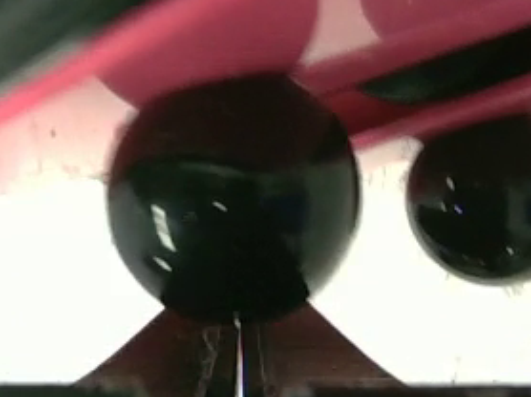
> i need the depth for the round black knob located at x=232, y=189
7.7 cm
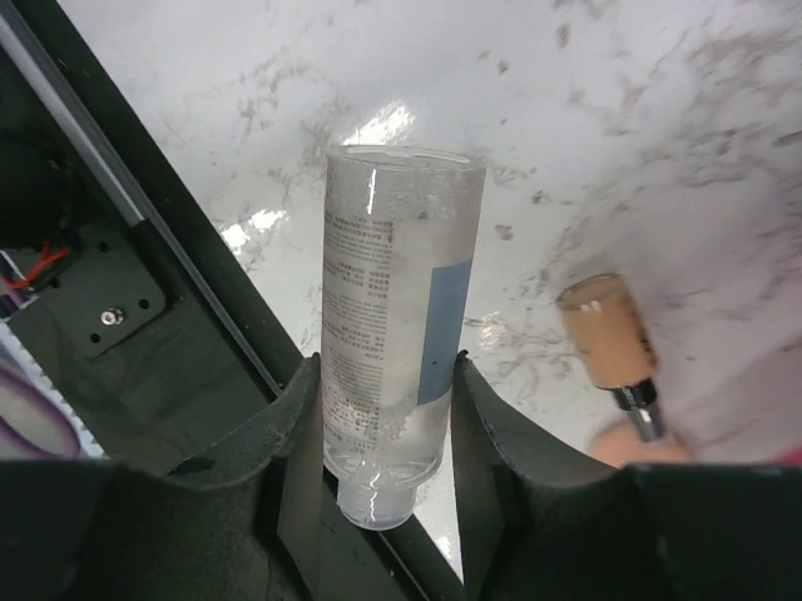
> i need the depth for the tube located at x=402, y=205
10.6 cm
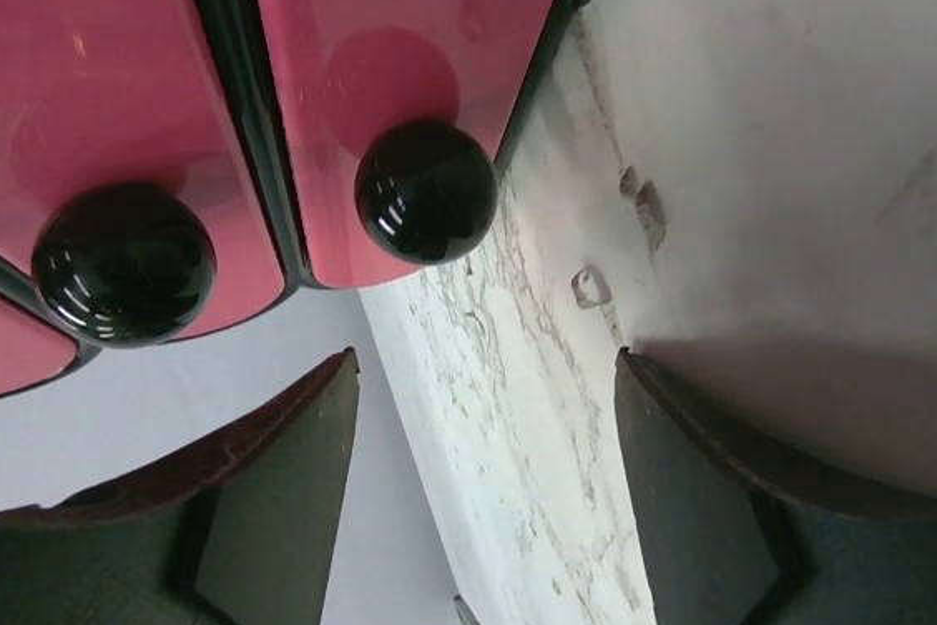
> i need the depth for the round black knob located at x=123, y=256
11.4 cm
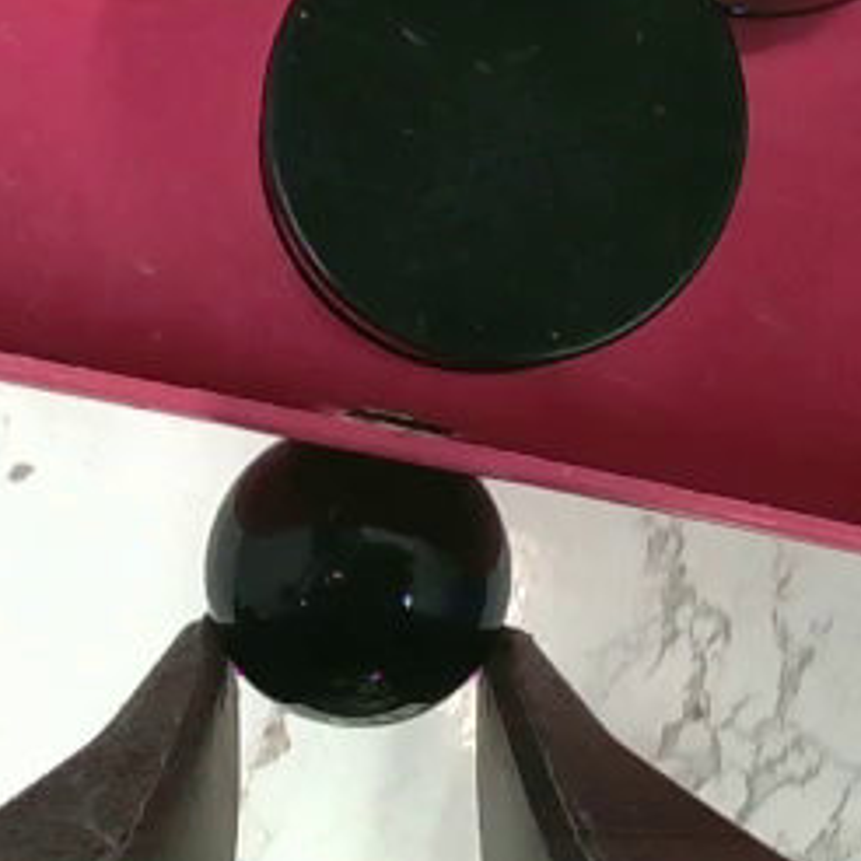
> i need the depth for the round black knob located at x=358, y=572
13.7 cm
